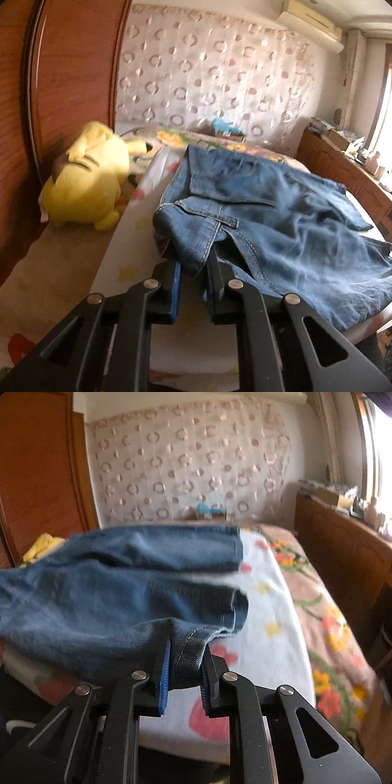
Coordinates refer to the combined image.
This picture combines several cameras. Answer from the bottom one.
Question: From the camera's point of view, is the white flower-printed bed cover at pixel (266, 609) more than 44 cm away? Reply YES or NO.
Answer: NO.

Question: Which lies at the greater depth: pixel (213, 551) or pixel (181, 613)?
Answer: pixel (213, 551)

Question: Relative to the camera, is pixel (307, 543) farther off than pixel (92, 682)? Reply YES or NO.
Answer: YES.

